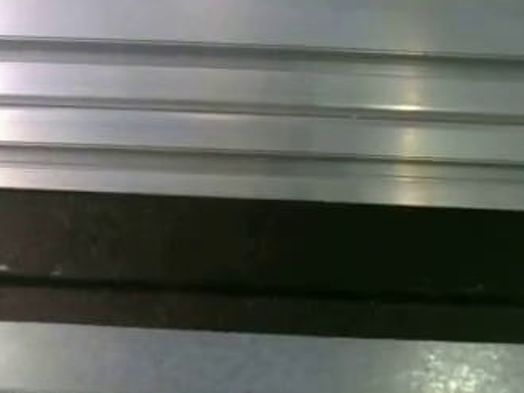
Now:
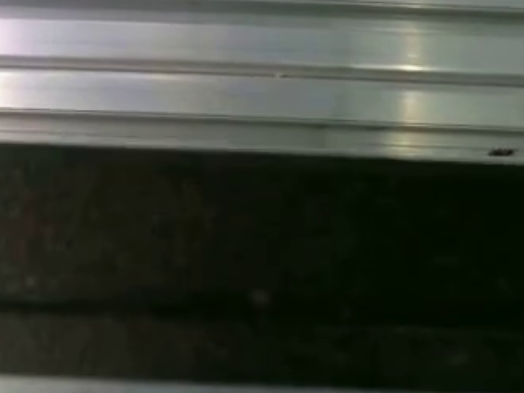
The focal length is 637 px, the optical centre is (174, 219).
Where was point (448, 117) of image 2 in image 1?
[499, 152]
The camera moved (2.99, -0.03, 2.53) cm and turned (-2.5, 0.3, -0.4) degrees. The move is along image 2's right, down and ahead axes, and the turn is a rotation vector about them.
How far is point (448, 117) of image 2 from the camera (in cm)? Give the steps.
In image 1: (499, 152)
Lens distortion: small
Without the rotation = (499, 152) rotated by (2.5, -0.3, 0.4) degrees = (497, 126)
Parallax in x = 497 − 448 = 49 px
Pixels from centre = 497 − 174 = 323 px
Depth = (focal length × move right − pixels from centre × move ahead) / parallax = (637 × 2.99 − 323 × 2.53) / 49 = (1904.63 − 817.19) / 49 = 1087.44 / 49 = 22.2 cm
